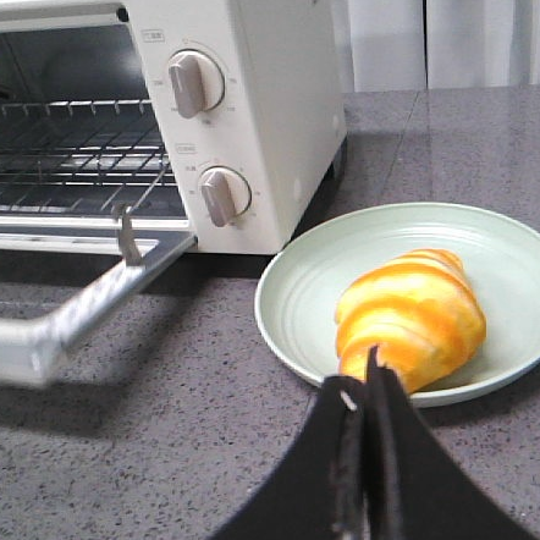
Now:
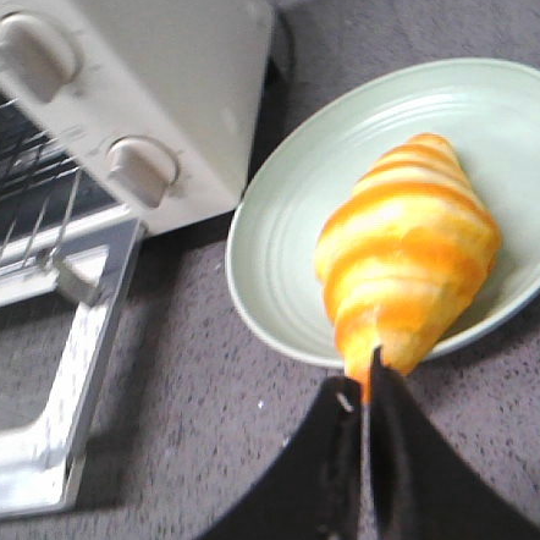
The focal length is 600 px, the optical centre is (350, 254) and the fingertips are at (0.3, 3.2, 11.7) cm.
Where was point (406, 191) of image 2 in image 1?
[430, 272]
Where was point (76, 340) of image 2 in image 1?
[105, 281]
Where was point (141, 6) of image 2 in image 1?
[275, 83]
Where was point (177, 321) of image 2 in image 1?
[189, 325]
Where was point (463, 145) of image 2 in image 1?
[470, 272]
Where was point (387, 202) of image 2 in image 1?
[414, 275]
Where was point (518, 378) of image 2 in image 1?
[466, 447]
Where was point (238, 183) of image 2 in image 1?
[285, 236]
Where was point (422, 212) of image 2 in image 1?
[438, 290]
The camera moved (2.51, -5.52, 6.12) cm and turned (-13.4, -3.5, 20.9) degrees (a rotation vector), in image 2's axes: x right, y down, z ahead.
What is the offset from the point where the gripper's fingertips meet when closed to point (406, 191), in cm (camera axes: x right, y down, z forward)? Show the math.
Match in image 1: (430, 272)
Lens distortion: small
Corrected for the turn = (430, 272) rotated by (13.4, 3.5, -20.9) degrees = (445, 94)
Shift in y = 94 − 191 = -97 px
Pixels from centre = 94 − 254 = -160 px
Depth = (focal length × move down − pixels from centre × move ahead) / shift = (600 × (-5.52) − (-160) × 6.12) / (-97) = (-3312 − (-979.2)) / (-97) = -2332.8 / (-97) = 24.0 cm
Right of the camera = (x − centre x) × depth / focal length = (406 − 350) × 24.0 / 600 = 2.2 cm
Down from the camera = (y − centre y) × depth / focal length = (191 − 254) × 24.0 / 600 = -2.5 cm
From the fingertips = (right, down, depth) − fingertips = (2.2, -2.5, 24.0) − (0.3, 3.2, 11.7) = (1.9, -5.7, 12.3) cm
Would the fingertips close on that exact spot? no
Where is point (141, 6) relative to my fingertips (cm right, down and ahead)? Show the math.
Match in image 1: (275, 83)
Lens distortion: small
Corrected for the turn = (275, 83) rotated by (13.4, 3.5, -20.9) degrees = (219, -41)
Shift in x = 219 − 141 = 78 px
Pixels from centre = 219 − 350 = -131 px
Depth = (focal length × move right − pixels from centre × move ahead) / shift = (600 × 2.51 − (-131) × 6.12) / 78 = (1506 − (-801.72)) / 78 = 2307.72 / 78 = 29.6 cm
Right of the camera ≈ -10.2 cm
Down from the camera ≈ -12.1 cm
From the fingertips = (right, down, depth) − fingertips = (-10.2, -12.1, 29.6) − (0.3, 3.2, 11.7) = (-10.5, -15.3, 17.9) cm
Would the fingertips close on that exact spot? no
